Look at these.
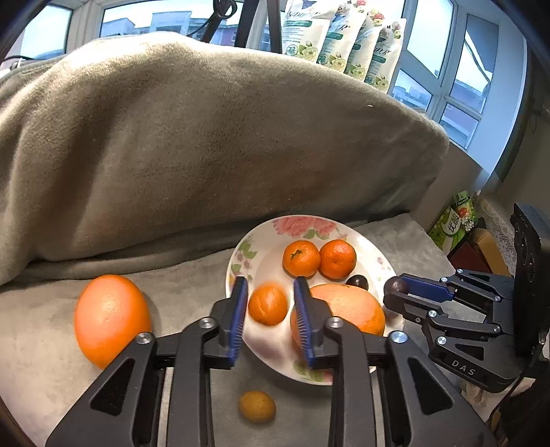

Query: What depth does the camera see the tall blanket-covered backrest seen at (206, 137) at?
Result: Roughly 12.5 centimeters from the viewpoint.
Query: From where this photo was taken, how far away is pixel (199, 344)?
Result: Looks like 6.1 centimeters.
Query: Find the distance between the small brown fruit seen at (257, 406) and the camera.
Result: About 10.5 centimeters.
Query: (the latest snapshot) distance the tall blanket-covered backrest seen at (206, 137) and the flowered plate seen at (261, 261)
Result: ~12.3 centimeters
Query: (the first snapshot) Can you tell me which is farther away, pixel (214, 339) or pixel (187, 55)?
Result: Pixel (187, 55).
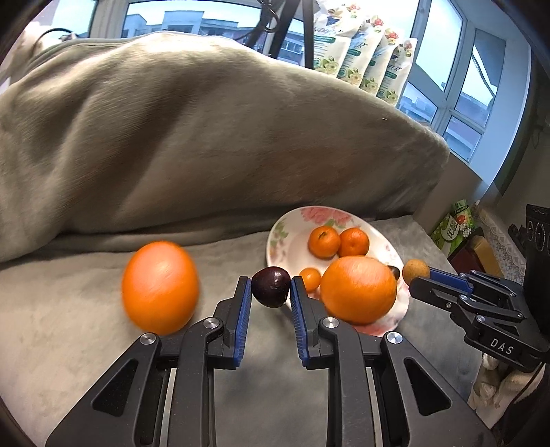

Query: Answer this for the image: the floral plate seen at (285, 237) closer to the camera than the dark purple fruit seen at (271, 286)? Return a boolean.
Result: False
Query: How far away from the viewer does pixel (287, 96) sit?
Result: The camera is 14.9 centimeters from pixel (287, 96).
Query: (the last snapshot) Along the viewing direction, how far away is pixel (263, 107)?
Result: Roughly 14.9 centimeters from the viewpoint.
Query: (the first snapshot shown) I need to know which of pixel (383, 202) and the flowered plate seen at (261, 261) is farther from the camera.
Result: It's pixel (383, 202).
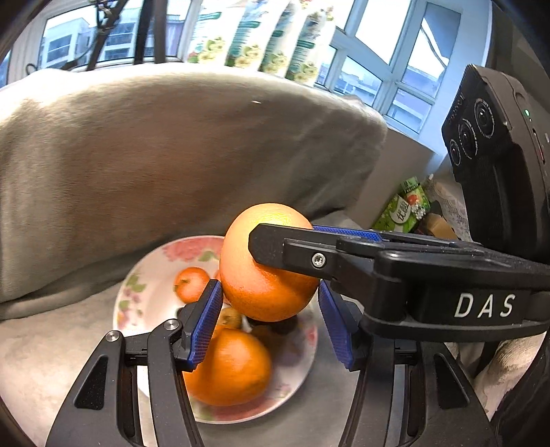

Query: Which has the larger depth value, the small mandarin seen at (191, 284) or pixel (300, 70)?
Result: Pixel (300, 70), by depth.
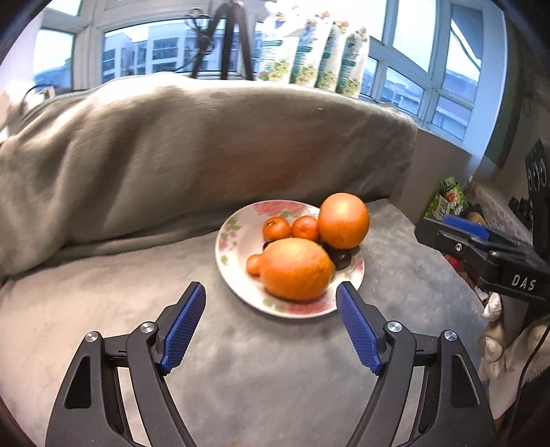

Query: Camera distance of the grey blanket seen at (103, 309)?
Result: Estimated at 16.8 centimeters.
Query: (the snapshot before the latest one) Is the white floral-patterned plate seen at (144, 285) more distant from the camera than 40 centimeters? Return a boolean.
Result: False
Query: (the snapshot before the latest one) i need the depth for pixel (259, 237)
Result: Close to 9.3 centimeters.
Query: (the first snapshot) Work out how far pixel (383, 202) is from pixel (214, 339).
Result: The distance is about 31.4 centimeters.
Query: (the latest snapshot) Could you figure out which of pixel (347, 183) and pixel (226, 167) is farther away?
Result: Probably pixel (347, 183).
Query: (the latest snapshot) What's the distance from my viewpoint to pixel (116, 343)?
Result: 6.2 centimeters.
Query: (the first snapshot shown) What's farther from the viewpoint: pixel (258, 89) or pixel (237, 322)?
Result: Looks like pixel (258, 89).
